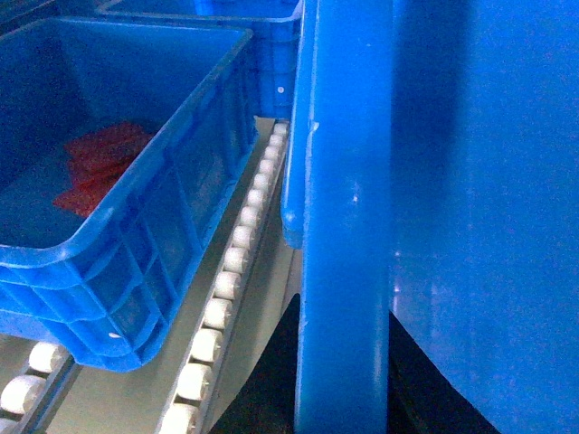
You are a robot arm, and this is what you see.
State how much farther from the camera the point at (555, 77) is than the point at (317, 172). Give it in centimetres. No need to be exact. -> Approx. 14 centimetres
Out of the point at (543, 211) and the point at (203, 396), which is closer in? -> The point at (543, 211)
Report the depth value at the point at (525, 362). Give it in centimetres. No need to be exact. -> Approx. 20 centimetres
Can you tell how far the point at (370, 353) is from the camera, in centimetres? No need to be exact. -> Approx. 6 centimetres
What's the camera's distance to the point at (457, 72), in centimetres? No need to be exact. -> Approx. 22 centimetres
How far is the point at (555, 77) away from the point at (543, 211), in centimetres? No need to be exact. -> Approx. 8 centimetres
